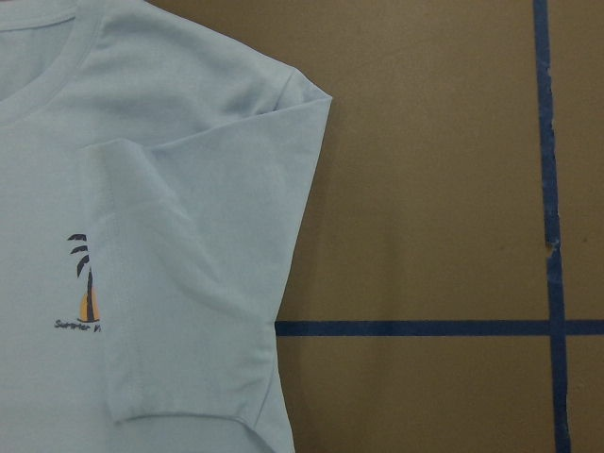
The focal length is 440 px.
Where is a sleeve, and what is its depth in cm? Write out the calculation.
Location: (193, 216)
Opposite edges: (87, 239), (293, 249)
Apparent size = sqrt((293 - 87)**2 + (249 - 239)**2) = 206 px
True size ~ 13.5 cm
Distance from the camera = focal length * true size / apparent size = 440 * 13.5 / 206 = 28.8 cm
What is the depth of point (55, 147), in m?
0.297
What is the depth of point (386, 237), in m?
0.289
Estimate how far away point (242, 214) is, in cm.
28.8
